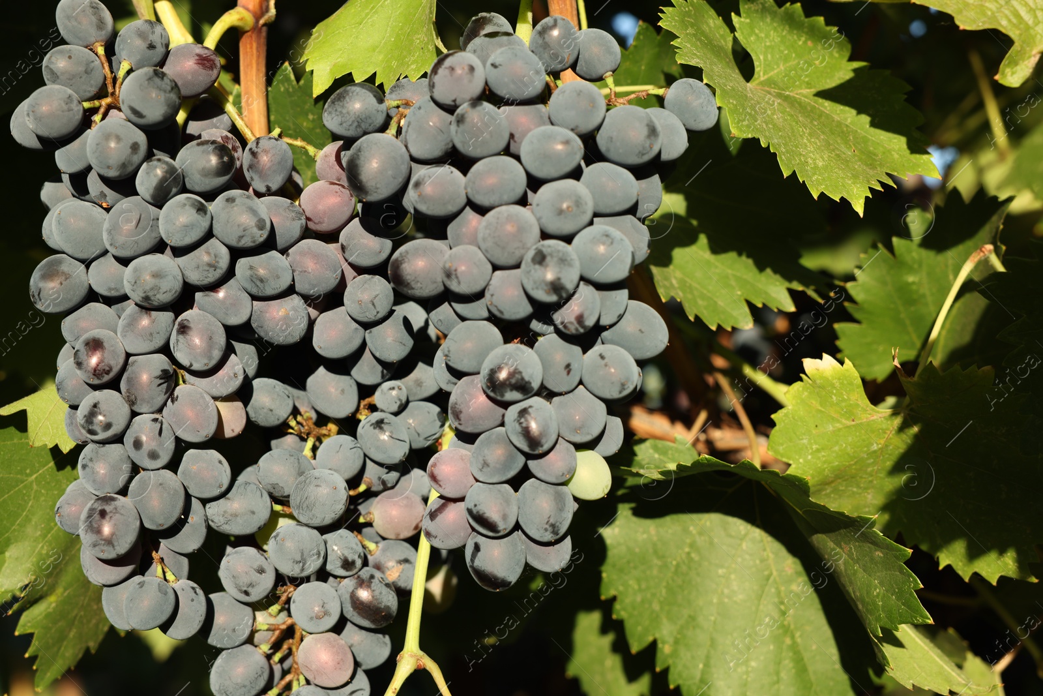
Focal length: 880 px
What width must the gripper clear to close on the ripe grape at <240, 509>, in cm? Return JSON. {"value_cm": 1.4}
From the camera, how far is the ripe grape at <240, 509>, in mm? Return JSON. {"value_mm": 237}
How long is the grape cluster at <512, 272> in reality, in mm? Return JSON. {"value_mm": 146}
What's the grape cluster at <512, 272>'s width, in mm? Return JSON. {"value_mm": 75}
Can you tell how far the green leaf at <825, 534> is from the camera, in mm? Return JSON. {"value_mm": 261}
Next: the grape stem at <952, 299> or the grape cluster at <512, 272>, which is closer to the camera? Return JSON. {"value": "grape cluster"}
